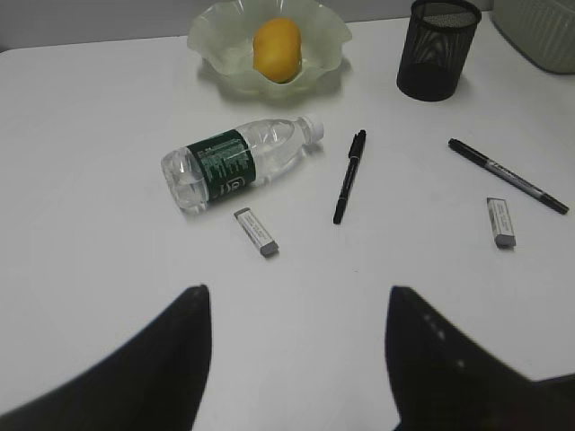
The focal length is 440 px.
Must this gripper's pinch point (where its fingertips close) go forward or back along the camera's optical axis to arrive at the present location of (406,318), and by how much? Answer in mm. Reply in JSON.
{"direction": "back", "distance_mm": 21}

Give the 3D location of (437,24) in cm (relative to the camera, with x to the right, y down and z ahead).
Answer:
(18.2, -21.3, 54.3)

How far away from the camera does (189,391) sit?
10.0cm

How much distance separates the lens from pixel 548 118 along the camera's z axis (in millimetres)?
554

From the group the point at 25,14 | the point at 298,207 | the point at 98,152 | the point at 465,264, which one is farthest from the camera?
the point at 25,14

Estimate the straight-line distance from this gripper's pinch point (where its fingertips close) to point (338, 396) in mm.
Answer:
243

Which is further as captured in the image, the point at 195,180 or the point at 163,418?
the point at 195,180

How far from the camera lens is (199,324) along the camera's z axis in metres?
0.105

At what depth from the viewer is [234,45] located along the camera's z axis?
0.634 m

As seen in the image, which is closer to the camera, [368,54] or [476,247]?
[476,247]

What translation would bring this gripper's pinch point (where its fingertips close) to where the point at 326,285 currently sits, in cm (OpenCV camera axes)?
(3.2, 4.5, 27.3)

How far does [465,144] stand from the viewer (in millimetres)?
513

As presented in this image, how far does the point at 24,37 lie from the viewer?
2.086ft

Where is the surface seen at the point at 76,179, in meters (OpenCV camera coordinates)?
(-0.226, -0.021, 0.477)

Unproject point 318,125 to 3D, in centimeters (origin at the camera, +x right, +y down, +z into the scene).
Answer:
(3.3, -8.0, 47.9)

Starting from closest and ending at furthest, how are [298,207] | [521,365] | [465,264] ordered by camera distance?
1. [521,365]
2. [465,264]
3. [298,207]

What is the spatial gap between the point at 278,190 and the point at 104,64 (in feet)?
1.128

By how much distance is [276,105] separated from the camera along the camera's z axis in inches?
22.39

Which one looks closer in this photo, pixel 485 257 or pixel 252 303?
pixel 252 303

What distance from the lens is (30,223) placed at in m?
0.437

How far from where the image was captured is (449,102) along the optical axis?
575 millimetres

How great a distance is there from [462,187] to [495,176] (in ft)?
0.144

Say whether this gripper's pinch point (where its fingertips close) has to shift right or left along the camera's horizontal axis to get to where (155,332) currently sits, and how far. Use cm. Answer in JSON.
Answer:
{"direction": "left", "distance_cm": 2.9}

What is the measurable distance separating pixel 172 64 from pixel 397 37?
1.119 ft

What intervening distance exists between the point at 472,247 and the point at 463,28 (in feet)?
0.818

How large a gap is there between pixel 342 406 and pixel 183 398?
0.862 feet

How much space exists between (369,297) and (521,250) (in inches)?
6.21
